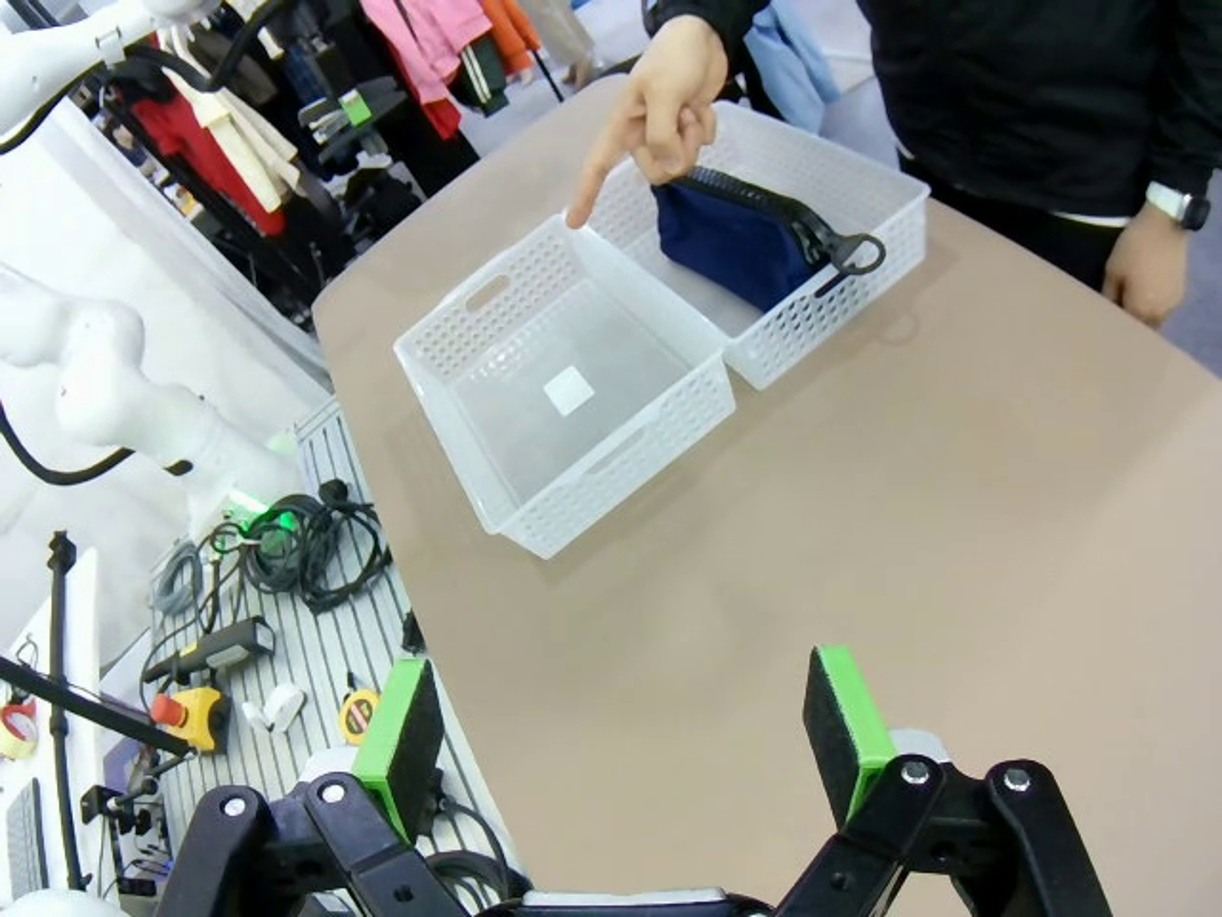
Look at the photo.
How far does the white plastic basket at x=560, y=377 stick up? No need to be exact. about 7 cm
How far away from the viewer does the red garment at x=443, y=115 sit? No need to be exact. about 168 cm
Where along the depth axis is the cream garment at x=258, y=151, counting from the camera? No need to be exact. about 140 cm
